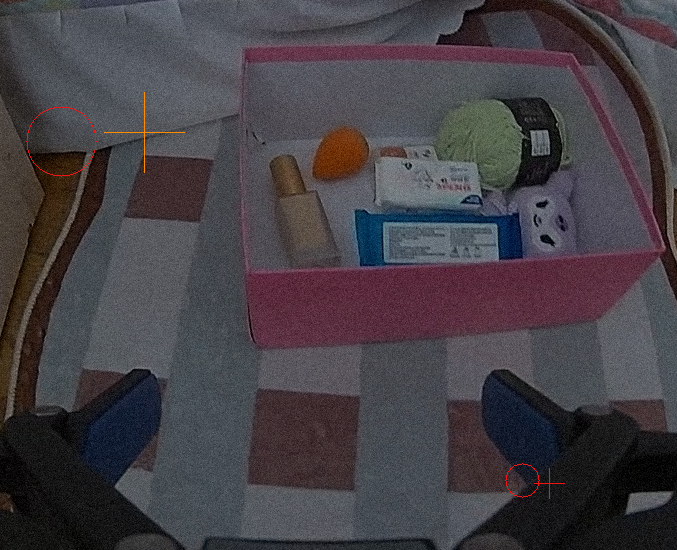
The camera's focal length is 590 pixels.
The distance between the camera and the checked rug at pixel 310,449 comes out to 38 cm.
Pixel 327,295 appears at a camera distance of 35 cm.
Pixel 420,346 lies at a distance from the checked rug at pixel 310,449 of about 11 cm.
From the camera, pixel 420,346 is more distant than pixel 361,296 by 7 cm.
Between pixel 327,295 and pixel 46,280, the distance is 24 cm.
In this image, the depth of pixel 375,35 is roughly 54 cm.
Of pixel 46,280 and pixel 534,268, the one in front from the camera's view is pixel 534,268.
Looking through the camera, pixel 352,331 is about 40 cm away.
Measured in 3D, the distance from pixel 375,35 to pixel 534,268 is 30 cm.
